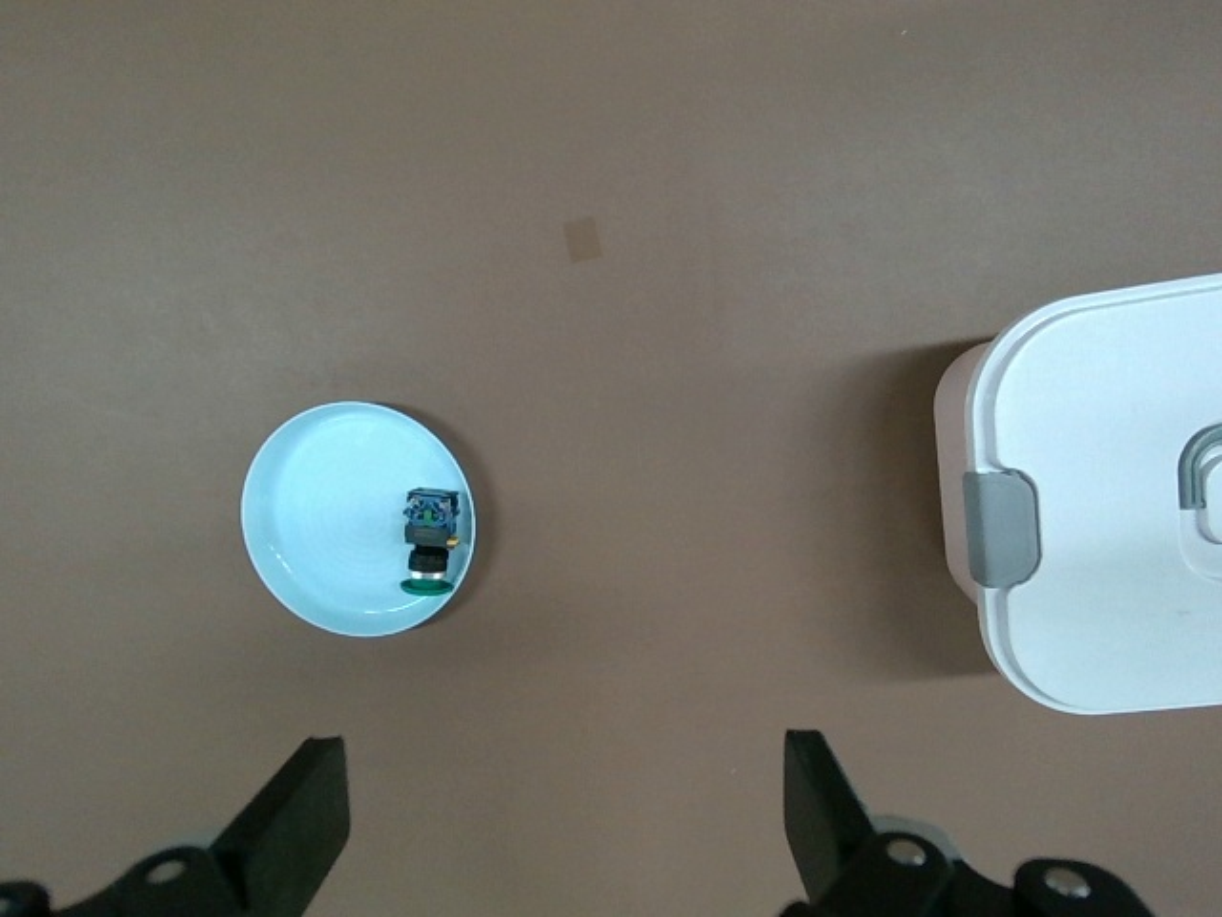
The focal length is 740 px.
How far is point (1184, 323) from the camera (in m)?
0.382
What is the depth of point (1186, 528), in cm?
39.8
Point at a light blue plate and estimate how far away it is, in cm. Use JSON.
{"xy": [333, 476], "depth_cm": 58.0}
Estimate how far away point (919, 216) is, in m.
0.529
